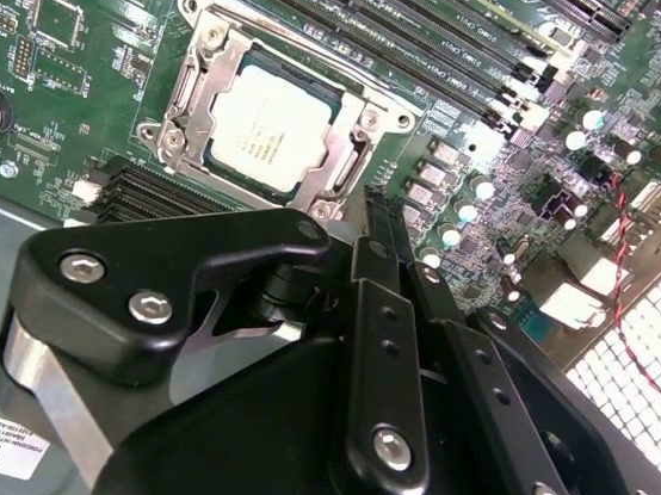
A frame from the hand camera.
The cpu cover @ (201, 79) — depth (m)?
I'd say 0.186 m.
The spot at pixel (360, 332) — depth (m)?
I'd say 0.086 m.
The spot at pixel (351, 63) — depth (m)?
I'd say 0.185 m.
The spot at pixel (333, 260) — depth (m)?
I'd say 0.120 m.
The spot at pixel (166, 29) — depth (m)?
I'd say 0.183 m.
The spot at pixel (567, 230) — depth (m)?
I'd say 0.217 m.
